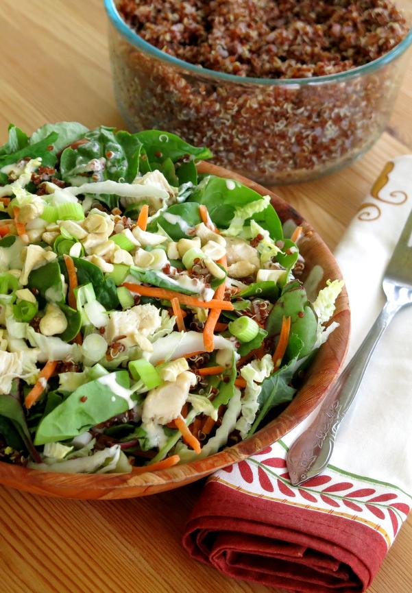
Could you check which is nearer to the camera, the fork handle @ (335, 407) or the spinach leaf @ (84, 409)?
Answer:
The spinach leaf.
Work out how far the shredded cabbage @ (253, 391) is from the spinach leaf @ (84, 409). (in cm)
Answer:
About 7.9 centimetres.
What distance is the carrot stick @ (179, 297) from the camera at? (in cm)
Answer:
About 48.7 centimetres.
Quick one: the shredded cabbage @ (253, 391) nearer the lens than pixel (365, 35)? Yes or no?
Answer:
Yes.
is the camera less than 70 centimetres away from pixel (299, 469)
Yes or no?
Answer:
Yes.
